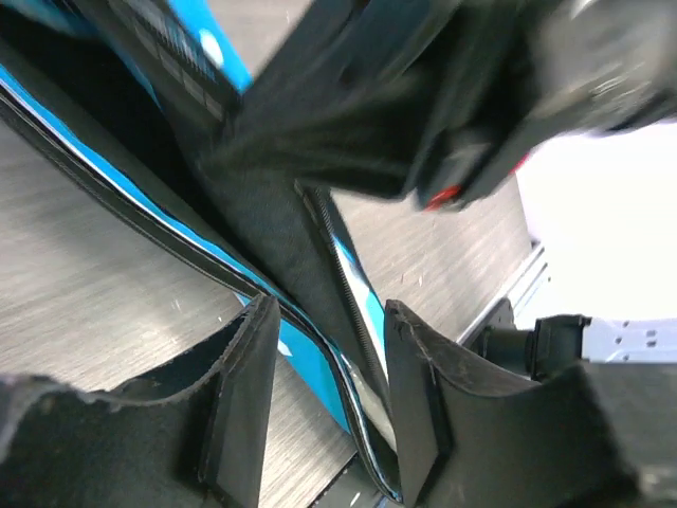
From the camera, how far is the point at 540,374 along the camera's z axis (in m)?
0.47

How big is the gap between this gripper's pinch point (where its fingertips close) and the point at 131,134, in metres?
0.15

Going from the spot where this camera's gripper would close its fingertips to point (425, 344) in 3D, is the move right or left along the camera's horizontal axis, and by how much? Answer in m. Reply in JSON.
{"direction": "right", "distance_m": 0.024}

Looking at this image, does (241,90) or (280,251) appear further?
(280,251)

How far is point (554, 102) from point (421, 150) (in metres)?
0.04

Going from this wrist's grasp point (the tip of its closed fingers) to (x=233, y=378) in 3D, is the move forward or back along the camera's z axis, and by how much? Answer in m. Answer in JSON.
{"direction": "back", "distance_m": 0.064}

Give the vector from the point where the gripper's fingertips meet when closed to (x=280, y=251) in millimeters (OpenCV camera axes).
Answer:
(-25, -21, 53)

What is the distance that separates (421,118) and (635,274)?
751 millimetres

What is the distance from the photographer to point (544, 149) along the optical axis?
2.245 ft

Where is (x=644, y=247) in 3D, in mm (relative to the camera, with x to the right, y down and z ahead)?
(493, -15, 663)

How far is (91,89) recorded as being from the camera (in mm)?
213

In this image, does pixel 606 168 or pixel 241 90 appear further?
pixel 606 168

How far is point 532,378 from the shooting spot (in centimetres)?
49.0

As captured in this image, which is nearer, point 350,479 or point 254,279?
point 254,279

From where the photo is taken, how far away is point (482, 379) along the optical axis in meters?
0.08

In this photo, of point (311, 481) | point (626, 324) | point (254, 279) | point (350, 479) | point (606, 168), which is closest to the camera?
point (254, 279)

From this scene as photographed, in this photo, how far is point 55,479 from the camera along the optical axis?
0.122 feet

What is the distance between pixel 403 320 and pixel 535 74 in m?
0.07

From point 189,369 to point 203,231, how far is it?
0.477 ft

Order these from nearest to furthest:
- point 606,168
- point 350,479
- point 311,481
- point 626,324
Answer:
point 311,481 < point 350,479 < point 626,324 < point 606,168

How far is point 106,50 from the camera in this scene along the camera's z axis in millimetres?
214

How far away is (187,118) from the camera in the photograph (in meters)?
0.14

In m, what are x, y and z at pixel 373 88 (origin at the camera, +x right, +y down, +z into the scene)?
(0.008, -0.038, 0.094)

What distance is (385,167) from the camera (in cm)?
14.1

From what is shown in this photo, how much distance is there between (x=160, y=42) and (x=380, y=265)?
316 millimetres

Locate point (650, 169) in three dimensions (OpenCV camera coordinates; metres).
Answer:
(0.462, -0.129, 0.611)

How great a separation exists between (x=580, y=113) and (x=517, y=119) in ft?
0.06
